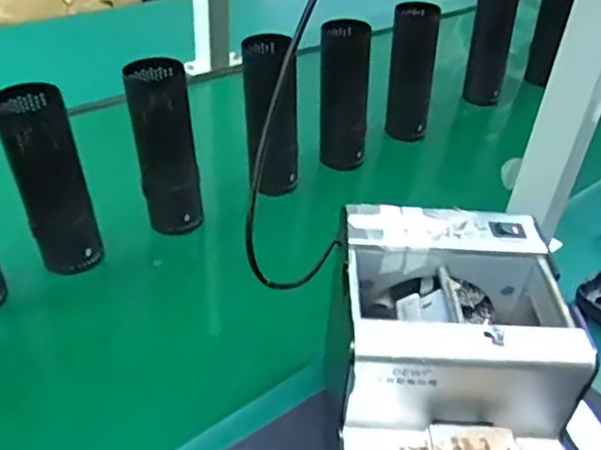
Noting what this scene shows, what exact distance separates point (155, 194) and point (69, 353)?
0.17m

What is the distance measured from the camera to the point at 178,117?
0.56 metres

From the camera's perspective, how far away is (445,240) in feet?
1.21

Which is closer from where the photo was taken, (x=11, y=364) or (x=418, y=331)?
(x=418, y=331)

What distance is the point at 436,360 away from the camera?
0.991ft

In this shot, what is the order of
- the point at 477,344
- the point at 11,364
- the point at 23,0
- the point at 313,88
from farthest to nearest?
the point at 23,0, the point at 313,88, the point at 11,364, the point at 477,344

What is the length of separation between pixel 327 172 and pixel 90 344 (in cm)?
33.1

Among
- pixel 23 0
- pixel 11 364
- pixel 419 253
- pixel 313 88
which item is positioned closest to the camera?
pixel 419 253

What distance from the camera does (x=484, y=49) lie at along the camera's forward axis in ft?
2.96

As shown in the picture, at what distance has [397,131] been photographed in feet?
2.61

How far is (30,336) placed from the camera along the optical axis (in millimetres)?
560

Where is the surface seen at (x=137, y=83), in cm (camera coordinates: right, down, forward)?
(-14.7, -12.8, 54.2)

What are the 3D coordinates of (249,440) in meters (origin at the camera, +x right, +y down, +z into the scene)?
(-0.035, 0.148, 0.415)

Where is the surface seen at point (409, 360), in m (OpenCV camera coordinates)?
(0.055, 0.068, 0.301)

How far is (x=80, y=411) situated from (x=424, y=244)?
38.6cm

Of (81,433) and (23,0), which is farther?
(23,0)

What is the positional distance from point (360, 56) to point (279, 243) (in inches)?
9.18

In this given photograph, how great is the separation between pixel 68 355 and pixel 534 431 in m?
0.43

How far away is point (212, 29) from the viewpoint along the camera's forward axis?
87.8cm

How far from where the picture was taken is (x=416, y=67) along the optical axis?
0.75 m

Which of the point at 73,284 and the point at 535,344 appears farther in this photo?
the point at 73,284

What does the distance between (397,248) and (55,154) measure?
313mm

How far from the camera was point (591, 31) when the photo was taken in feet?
2.16
